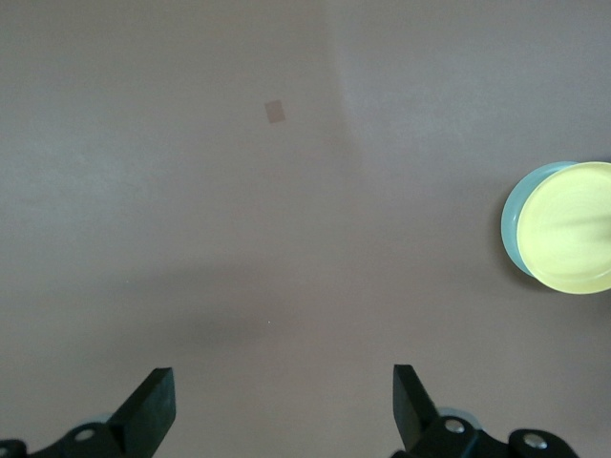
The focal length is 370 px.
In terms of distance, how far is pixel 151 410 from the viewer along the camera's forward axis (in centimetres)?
12.9

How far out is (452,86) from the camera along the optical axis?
0.529m

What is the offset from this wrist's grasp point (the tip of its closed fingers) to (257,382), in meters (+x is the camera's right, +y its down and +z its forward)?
(-0.072, 0.177, 0.427)

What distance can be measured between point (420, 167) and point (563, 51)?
10.10 inches

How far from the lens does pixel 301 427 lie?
602mm

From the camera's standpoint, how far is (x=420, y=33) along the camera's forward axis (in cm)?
52.0

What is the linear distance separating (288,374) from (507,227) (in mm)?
404

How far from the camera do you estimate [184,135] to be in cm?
54.1

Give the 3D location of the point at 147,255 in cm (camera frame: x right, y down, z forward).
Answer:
(-24.7, 3.4, 56.6)

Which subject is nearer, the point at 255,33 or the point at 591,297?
the point at 255,33

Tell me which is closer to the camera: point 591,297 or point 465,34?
point 465,34

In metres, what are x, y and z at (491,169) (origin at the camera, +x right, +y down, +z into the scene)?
(0.271, -0.095, 0.545)

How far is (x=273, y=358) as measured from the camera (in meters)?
0.586

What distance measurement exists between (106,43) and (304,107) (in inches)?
11.69

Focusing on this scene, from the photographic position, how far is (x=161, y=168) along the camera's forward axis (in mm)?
548

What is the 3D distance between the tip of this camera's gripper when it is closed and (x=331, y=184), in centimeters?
41.0

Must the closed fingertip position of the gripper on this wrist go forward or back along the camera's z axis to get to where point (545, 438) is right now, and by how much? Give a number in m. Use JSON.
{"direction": "back", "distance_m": 0.071}

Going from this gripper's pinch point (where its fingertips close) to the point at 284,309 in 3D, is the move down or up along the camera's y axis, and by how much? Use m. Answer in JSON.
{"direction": "down", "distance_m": 0.057}

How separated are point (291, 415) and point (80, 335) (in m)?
0.362

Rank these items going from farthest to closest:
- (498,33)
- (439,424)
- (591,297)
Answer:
1. (591,297)
2. (498,33)
3. (439,424)

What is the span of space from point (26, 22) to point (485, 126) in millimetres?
673

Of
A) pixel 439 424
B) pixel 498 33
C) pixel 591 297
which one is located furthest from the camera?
pixel 591 297

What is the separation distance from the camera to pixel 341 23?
1.701ft

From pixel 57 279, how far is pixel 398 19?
2.101 feet

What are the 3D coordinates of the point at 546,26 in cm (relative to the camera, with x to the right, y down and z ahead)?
(33.5, -29.2, 51.7)

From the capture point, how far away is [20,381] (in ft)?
1.954

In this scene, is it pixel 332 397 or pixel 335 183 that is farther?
pixel 332 397
